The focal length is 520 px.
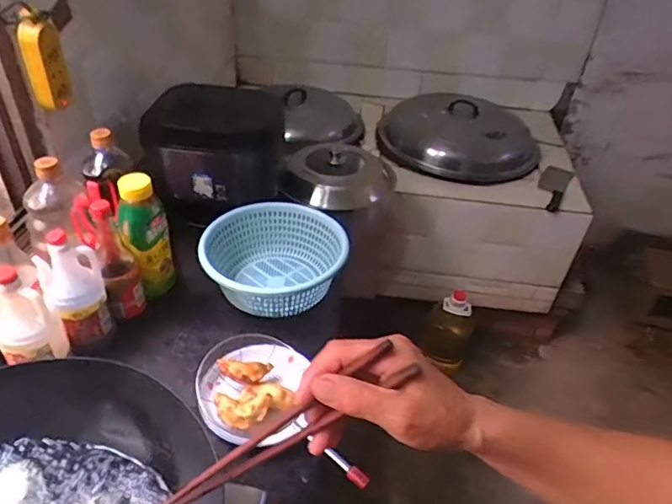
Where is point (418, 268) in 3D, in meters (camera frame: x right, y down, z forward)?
(0.268, 0.053, 1.670)

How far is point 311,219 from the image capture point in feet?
3.472

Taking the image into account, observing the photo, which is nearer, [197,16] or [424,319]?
[197,16]

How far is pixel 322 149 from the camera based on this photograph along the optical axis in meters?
1.339

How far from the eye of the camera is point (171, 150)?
1.110 m

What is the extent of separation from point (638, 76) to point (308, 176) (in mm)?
1353

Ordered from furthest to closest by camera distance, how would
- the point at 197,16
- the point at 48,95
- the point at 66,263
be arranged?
the point at 197,16
the point at 48,95
the point at 66,263

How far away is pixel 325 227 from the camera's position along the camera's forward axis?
1.044 metres

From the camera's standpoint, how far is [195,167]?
1114 millimetres

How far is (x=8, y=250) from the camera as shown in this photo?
2.462 ft

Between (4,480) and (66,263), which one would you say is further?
(66,263)

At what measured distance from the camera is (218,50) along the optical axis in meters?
1.427

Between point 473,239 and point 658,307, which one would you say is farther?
point 658,307

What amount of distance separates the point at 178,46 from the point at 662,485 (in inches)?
53.47

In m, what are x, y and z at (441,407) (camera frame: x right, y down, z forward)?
(0.071, 0.105, 0.349)

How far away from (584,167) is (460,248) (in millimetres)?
852

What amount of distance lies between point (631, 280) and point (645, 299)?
8.5 centimetres

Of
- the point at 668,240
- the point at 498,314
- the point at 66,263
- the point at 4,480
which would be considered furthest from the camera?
the point at 668,240

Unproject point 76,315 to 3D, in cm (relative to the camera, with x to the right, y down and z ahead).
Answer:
(-40.6, 9.9, 80.9)

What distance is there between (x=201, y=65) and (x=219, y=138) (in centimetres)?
40.0

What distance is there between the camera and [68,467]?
21.67 inches

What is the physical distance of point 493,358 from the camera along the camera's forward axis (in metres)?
1.845

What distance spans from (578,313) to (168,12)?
5.208ft
